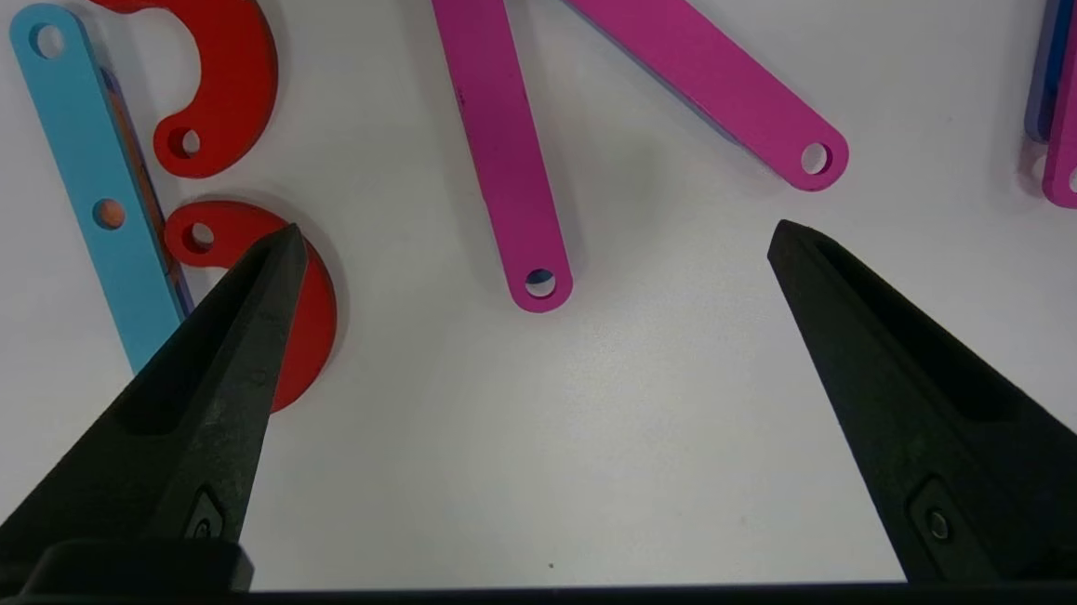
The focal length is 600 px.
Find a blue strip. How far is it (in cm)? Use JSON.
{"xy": [67, 85], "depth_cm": 17.1}
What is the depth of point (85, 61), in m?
0.17
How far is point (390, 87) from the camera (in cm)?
18.4
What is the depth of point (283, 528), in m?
0.21
